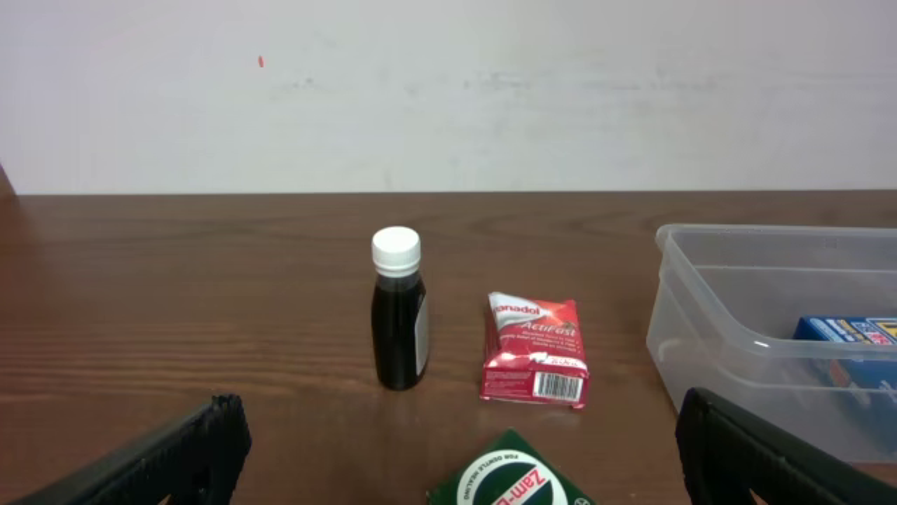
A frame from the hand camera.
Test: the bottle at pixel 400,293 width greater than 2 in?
nope

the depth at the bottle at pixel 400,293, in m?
Roughly 0.283 m from the viewpoint.

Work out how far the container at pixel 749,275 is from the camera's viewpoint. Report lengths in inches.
Looks like 12.1 in.

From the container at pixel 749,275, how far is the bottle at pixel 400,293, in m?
I'd say 0.236 m.

